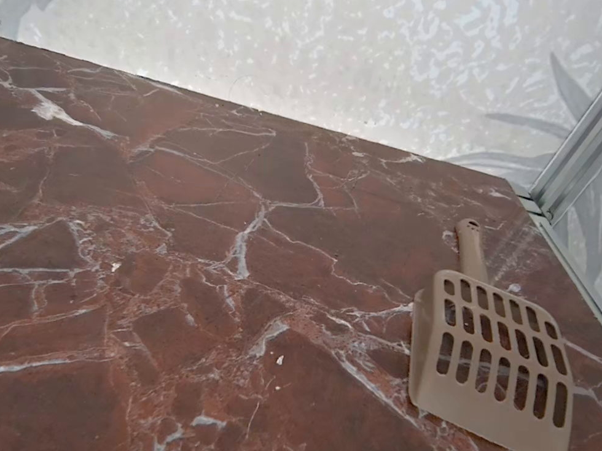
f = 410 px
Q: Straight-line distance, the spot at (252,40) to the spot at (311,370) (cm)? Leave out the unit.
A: 33.4
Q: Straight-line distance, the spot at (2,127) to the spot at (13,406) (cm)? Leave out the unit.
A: 20.9
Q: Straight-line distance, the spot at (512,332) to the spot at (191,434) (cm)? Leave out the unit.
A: 18.7
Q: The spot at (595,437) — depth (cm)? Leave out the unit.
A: 23.3
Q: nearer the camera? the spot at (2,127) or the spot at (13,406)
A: spot at (13,406)
